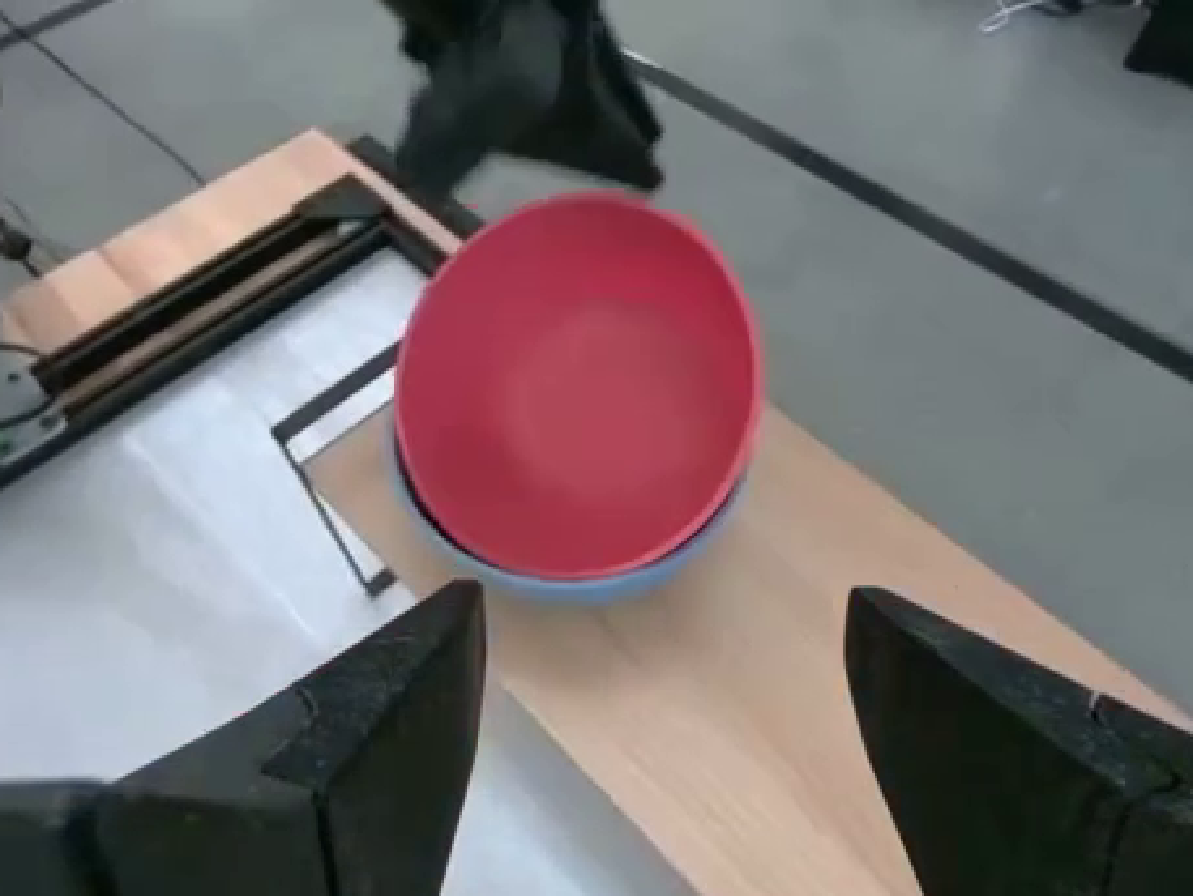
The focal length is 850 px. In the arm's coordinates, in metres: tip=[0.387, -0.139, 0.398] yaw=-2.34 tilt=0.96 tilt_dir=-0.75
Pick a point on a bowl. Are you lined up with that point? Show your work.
Bowl: pixel (578, 361)
Spot straight below the gripper: below the picture
Gap right in the picture ~ -0.024 m
Gap up in the picture ~ 0.197 m
Picture right, in the arm's axes = (cos(yaw), sin(yaw)) = (cos(-2.34), sin(-2.34)) = (-0.696, -0.718)
Picture up, in the arm's axes = (-sin(yaw), cos(yaw)) = (0.718, -0.696)
Move = gap right * picture right + gap up * picture up = -0.024 * (-0.696, -0.718) + 0.197 * (0.718, -0.696) = (0.158, -0.120) m
Target = tip + move = (0.387, -0.139) + (0.158, -0.120) = (0.545, -0.259) m
Length of the move = sqrt(0.158**2 + (-0.120)**2) = 0.198 m
Lined up (within 0.02 m)? 0.198 >= 0.02, so no
